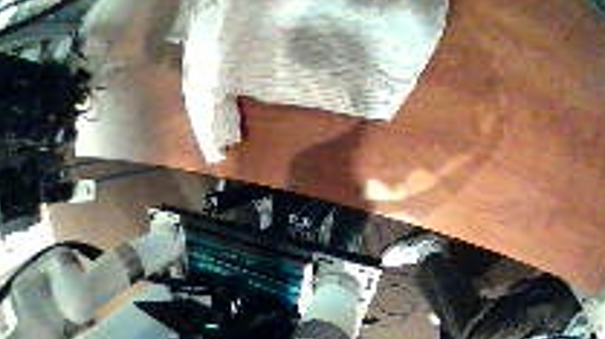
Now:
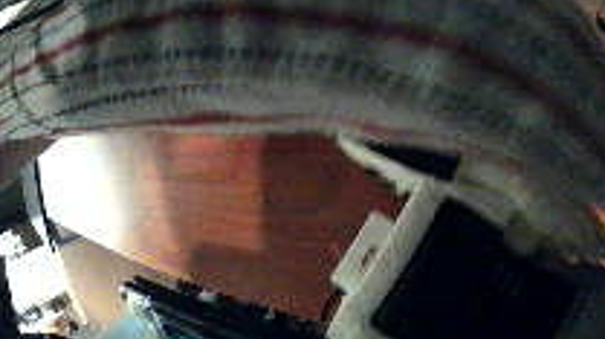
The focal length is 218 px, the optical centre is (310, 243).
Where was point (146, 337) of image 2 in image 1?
[167, 250]
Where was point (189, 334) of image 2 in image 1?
[208, 245]
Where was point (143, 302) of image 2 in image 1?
[171, 218]
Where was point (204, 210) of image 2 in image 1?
[263, 134]
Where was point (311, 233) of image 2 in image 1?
[318, 147]
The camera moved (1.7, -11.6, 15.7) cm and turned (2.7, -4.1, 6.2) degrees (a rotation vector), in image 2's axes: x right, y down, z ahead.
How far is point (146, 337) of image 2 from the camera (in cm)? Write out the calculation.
Match in image 1: (167, 250)
Lens distortion: too large to triangulate
Depth ≈ 35.4 cm
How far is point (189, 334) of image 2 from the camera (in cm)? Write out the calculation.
Match in image 1: (208, 245)
Lens distortion: too large to triangulate
Depth ≈ 34.8 cm
